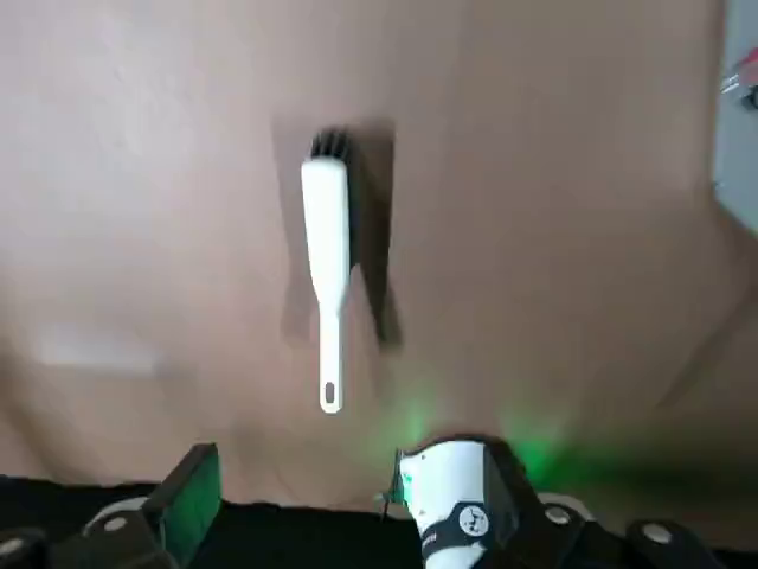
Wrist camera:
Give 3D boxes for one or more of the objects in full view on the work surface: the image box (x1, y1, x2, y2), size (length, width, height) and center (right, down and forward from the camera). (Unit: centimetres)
white brush: [301, 132, 351, 414]; [28.4, 3.9, 7.8]; [-4.6, -0.1, 47.4] cm

